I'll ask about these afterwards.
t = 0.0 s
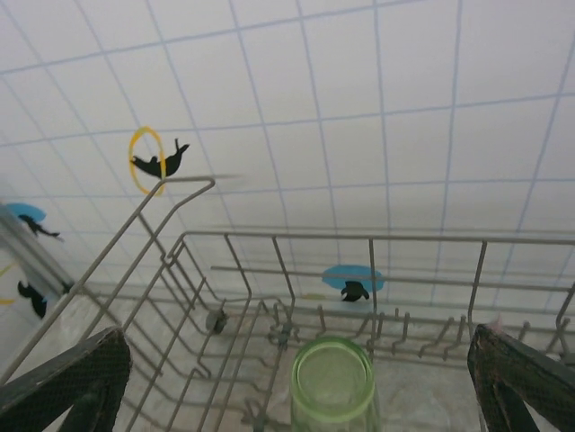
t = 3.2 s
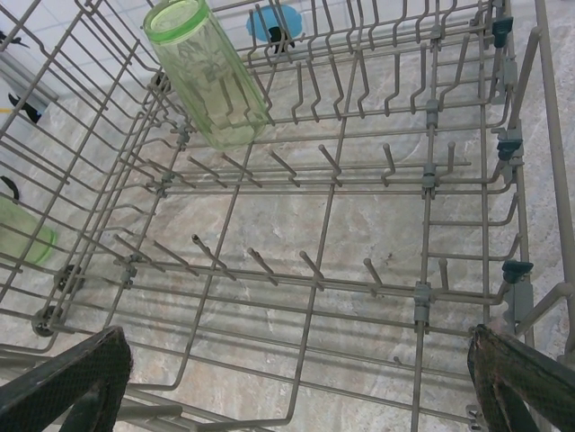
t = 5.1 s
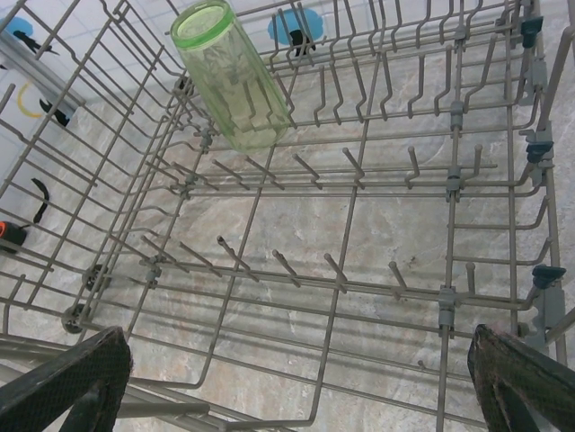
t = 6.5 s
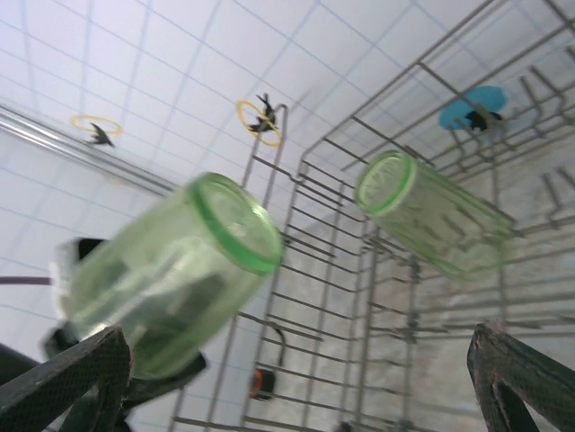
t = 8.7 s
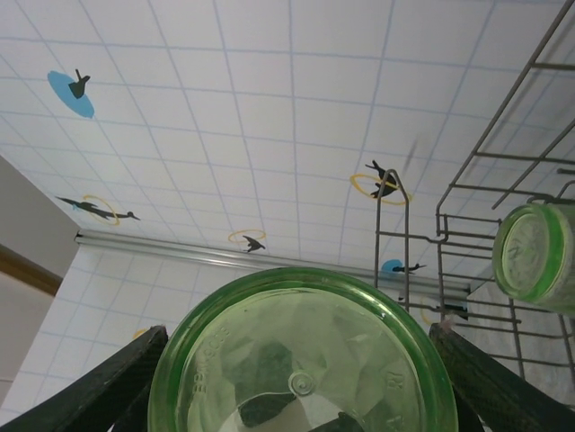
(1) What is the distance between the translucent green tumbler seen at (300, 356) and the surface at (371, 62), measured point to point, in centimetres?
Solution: About 34.6 cm
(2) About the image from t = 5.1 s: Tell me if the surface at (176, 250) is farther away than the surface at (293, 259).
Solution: Yes
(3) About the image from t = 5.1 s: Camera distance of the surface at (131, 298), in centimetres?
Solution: About 43.4 cm
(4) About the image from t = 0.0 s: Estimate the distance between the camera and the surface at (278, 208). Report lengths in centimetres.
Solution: About 44.6 cm
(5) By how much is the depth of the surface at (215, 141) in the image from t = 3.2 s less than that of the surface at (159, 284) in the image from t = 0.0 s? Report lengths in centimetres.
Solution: 20.7 cm
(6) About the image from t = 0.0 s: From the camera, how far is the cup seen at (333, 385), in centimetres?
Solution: About 24.6 cm
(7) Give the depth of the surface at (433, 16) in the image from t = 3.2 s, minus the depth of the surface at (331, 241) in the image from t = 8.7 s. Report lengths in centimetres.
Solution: -30.0 cm
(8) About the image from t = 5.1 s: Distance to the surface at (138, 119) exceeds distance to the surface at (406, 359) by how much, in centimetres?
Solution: About 35.3 cm
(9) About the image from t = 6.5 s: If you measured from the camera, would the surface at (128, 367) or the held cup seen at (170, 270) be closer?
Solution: The surface at (128, 367)
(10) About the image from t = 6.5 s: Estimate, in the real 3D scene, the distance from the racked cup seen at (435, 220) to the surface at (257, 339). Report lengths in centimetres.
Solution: About 64.0 cm
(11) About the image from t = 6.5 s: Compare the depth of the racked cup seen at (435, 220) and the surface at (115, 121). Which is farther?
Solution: The surface at (115, 121)
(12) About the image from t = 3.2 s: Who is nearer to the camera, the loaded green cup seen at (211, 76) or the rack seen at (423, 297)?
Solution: The rack
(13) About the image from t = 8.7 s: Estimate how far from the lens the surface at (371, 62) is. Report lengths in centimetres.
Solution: About 36.0 cm
